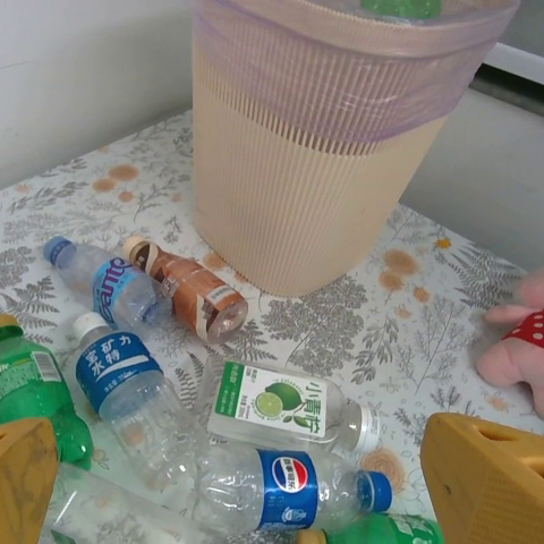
If the goal is to get the green bottle located at (376, 527) nearer the photo's vertical midline, should I tap its left or right side?
right
If the frame stays fixed, which way must the picture move to put the green bottle located at (376, 527) in the centre, left or right?
left
